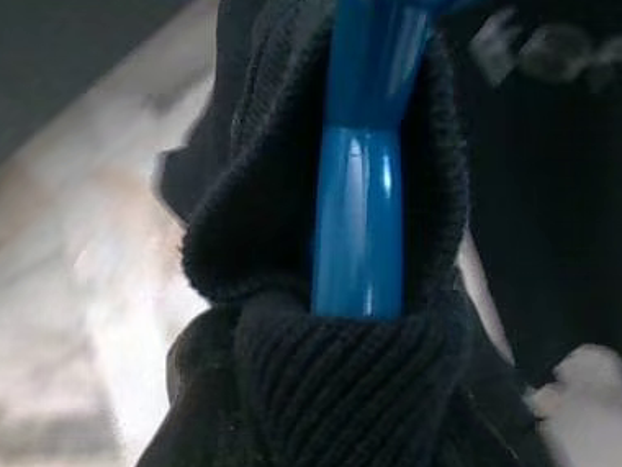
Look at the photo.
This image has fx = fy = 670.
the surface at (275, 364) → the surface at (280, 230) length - 2.3 centimetres.
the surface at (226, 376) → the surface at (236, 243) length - 1.8 centimetres.
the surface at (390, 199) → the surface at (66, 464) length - 83.9 centimetres.
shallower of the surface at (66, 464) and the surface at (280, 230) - The surface at (280, 230).
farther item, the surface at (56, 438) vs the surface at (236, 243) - The surface at (56, 438).
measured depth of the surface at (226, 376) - 6.9 centimetres.
